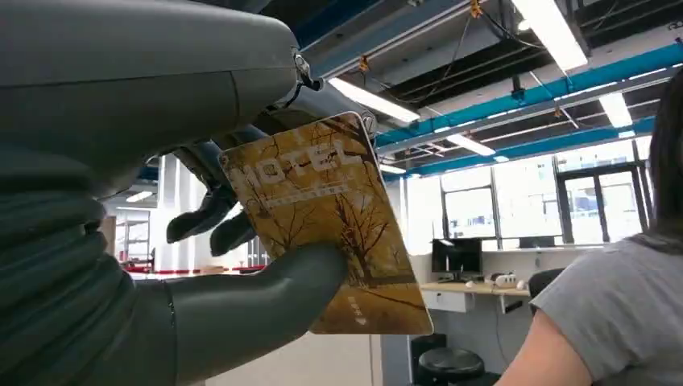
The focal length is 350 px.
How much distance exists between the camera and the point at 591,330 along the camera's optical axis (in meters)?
0.403

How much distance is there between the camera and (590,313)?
40.9 centimetres

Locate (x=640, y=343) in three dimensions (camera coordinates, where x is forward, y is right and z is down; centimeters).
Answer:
(38.1, 32.8, 16.7)

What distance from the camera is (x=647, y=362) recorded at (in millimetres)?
379

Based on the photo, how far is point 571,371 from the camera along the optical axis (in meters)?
0.396

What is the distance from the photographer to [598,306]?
408 millimetres

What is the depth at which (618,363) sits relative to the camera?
1.270 feet

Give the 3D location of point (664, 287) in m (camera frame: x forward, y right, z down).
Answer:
(0.395, 0.367, 0.107)

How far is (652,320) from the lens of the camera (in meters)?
0.383

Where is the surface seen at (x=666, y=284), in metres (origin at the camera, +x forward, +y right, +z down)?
(0.396, 0.370, 0.104)

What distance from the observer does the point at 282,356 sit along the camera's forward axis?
32.3cm

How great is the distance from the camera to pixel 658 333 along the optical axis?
37.7cm
